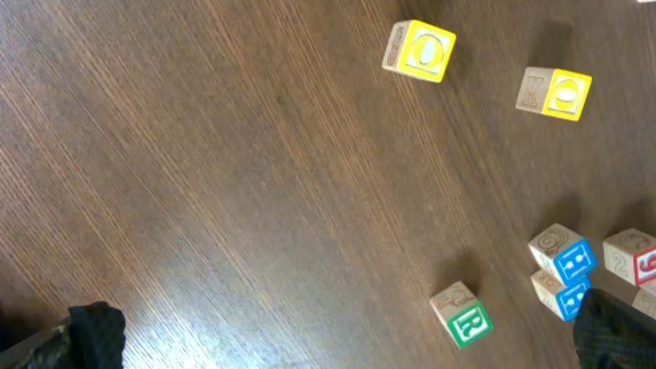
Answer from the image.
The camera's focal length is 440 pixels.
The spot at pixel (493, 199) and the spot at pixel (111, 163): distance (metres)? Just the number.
0.269
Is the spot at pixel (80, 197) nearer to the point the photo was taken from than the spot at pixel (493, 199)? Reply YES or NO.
YES.
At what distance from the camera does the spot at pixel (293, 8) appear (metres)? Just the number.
0.263
